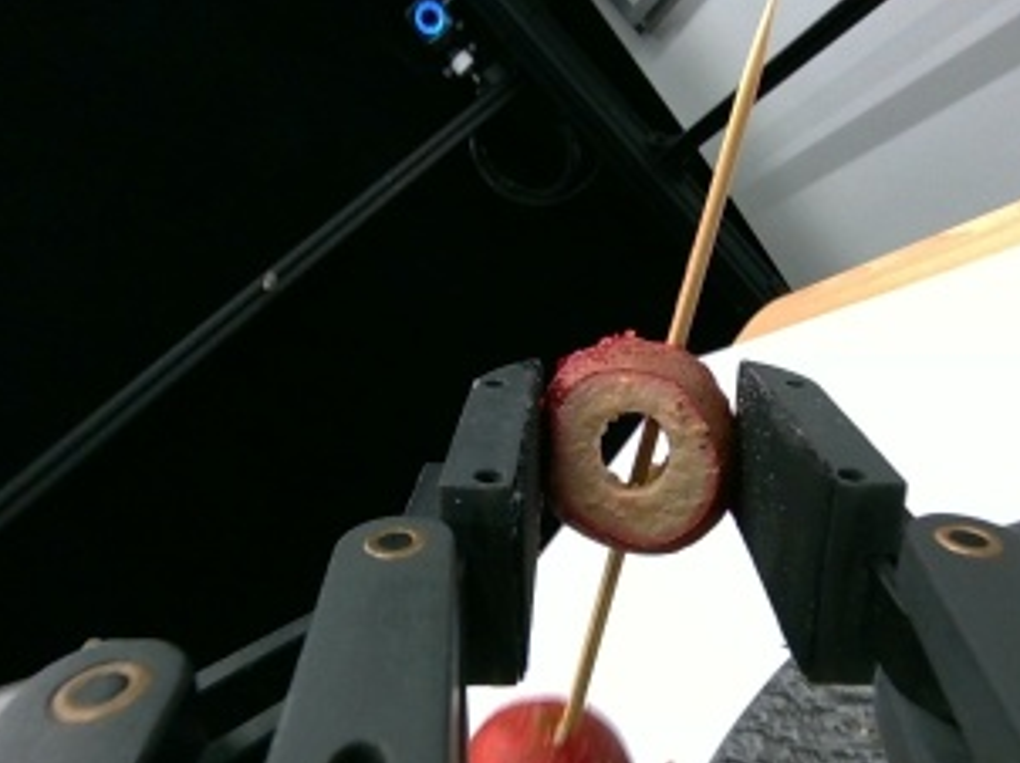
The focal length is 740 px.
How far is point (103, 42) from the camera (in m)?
1.27
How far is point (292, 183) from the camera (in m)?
1.38
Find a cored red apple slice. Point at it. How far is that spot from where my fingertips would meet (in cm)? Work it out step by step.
Where the fingertips would meet: at (640, 423), depth ≈ 11.2 cm
Cored red apple slice: at (629, 376), depth ≈ 9.7 cm
Forward = object depth - fingertip depth = 9.7 - 11.2 = -1.5 cm
Right of the fingertips ≈ -0.3 cm
Down from the fingertips ≈ -0.7 cm
Straight-line distance = sqrt(forward^2 + right^2 + down^2) = sqrt((-1.5)^2 + (-0.3)^2 + (-0.7)^2) = 1.7 cm
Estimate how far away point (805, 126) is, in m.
1.57
